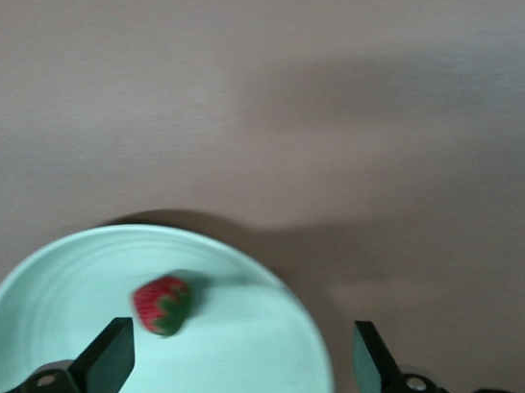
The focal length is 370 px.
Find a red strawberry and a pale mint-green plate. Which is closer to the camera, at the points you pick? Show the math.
Red strawberry: pixel (162, 302), depth ~ 18.9 cm
Pale mint-green plate: pixel (246, 362), depth ~ 22.5 cm
Comparison: 18.9 < 22.5
Closer: red strawberry
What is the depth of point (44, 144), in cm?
20.3
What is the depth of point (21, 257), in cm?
22.0
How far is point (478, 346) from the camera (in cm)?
22.1
